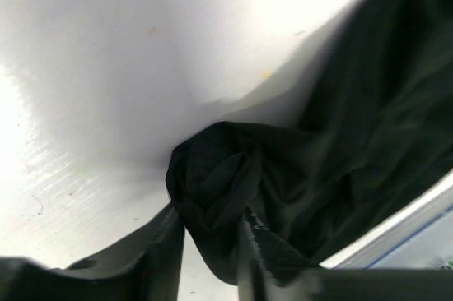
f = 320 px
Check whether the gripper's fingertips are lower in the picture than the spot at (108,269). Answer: No.
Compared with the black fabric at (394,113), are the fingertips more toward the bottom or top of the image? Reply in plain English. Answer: The fingertips are nearer the bottom of the image than the black fabric at (394,113).
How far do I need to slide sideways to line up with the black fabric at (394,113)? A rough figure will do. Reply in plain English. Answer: 4 inches to the right or so.
